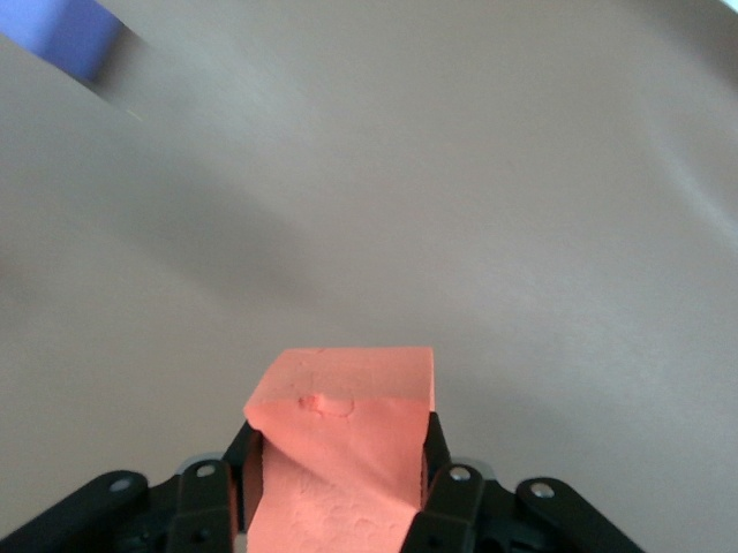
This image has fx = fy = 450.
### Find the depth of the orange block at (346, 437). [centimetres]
Roughly 13.9 centimetres from the viewpoint.

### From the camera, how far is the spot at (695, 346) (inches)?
15.4 inches from the camera.

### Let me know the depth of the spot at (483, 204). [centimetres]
Roughly 38.0 centimetres.

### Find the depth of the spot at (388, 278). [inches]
It's about 15.4 inches away.

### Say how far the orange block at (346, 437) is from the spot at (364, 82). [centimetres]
My estimate is 31.4 centimetres.

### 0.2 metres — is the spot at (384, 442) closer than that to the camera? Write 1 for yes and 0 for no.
1

